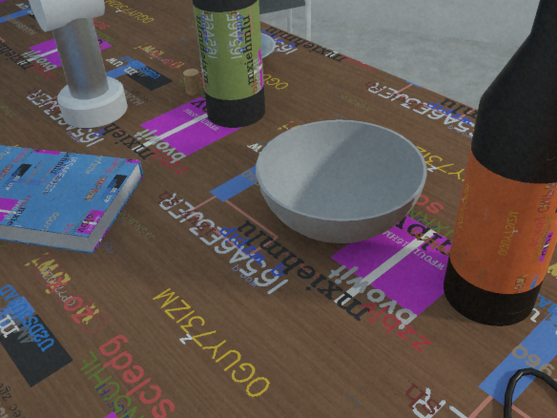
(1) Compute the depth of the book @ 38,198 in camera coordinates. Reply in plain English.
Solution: Relative to the camera, the book @ 38,198 sits at a depth of 63.2 cm.
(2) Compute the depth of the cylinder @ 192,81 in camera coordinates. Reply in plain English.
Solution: Relative to the camera, the cylinder @ 192,81 sits at a depth of 81.7 cm.
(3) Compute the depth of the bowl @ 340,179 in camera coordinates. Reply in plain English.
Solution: Relative to the camera, the bowl @ 340,179 sits at a depth of 65.8 cm.
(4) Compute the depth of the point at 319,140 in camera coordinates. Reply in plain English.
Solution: Relative to the camera, the point at 319,140 sits at a depth of 65.5 cm.
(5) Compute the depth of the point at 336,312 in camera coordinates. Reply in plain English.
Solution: Relative to the camera, the point at 336,312 sits at a depth of 53.0 cm.
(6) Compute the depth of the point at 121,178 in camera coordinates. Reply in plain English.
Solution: Relative to the camera, the point at 121,178 sits at a depth of 65.1 cm.
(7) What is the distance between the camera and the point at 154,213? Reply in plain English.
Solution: The range from the camera to the point at 154,213 is 64.1 cm.
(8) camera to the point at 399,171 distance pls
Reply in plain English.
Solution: From the look of it, the point at 399,171 is 62.6 cm from the camera.
